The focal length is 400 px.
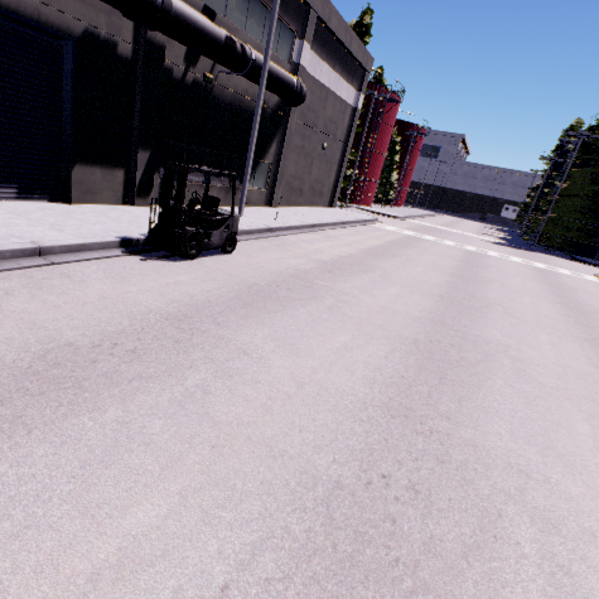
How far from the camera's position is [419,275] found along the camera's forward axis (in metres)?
15.1

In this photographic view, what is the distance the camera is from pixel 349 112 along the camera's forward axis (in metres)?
31.7

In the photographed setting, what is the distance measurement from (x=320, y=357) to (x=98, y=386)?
335 centimetres

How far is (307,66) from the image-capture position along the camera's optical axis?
77.1 feet

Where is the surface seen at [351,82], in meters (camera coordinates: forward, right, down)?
(30.07, 3.48, -15.23)

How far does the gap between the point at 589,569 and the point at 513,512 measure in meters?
0.65

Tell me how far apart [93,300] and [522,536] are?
21.2ft

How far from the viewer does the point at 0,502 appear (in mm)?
2679

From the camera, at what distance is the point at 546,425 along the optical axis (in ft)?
19.8

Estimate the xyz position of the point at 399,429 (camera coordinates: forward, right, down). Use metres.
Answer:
(4.97, 1.20, 1.60)

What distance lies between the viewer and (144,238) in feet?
33.6

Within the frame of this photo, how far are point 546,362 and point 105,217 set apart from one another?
11773mm

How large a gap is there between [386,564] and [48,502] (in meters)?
2.63

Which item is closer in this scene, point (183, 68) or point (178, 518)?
point (178, 518)

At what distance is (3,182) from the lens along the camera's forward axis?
34.5 feet

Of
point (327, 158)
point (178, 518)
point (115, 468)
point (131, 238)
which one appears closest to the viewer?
point (178, 518)

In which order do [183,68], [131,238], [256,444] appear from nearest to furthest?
1. [256,444]
2. [131,238]
3. [183,68]

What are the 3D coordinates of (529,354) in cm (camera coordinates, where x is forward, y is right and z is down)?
(903, 483, 121)

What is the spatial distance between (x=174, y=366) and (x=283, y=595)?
3124 mm

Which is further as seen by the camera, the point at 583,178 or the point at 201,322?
the point at 583,178

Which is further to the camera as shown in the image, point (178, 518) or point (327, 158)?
point (327, 158)

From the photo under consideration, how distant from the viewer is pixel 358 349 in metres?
7.09

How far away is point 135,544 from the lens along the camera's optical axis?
2665 millimetres
